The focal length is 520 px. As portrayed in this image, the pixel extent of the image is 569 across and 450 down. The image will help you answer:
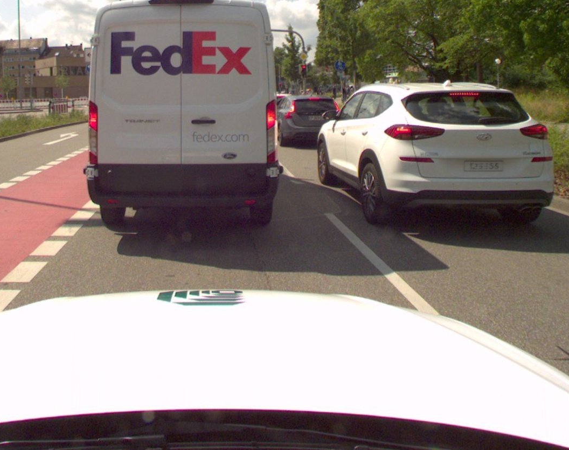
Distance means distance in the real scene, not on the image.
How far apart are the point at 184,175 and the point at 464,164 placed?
9.52ft

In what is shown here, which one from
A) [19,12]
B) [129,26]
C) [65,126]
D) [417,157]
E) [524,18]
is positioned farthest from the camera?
[19,12]

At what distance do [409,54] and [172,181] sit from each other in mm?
30080

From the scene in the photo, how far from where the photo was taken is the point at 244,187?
210 inches

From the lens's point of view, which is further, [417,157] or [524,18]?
[524,18]

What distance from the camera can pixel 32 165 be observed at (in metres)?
10.6

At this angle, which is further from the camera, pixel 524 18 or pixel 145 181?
pixel 524 18

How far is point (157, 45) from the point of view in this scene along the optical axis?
4.96 meters

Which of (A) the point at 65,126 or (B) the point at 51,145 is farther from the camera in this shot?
(A) the point at 65,126

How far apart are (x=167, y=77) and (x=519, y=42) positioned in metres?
16.5

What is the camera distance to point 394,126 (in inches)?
239

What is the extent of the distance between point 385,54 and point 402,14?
344cm

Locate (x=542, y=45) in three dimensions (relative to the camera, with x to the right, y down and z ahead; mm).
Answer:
(8353, -5896, 18060)

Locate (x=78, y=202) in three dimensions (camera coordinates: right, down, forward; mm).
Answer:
(-2928, -268, 7156)

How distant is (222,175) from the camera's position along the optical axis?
5.22 m

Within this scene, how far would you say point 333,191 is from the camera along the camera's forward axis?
8530mm

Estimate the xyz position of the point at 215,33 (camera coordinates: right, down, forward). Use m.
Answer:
(-0.70, -1.88, 5.02)

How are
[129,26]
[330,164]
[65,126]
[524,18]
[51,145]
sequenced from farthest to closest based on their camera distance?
[65,126] > [524,18] > [51,145] > [330,164] > [129,26]

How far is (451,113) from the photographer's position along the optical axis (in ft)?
22.1

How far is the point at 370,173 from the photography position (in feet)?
21.4

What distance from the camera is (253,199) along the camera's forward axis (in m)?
5.32

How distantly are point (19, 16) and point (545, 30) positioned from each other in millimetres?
47276

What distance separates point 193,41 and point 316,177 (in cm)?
490
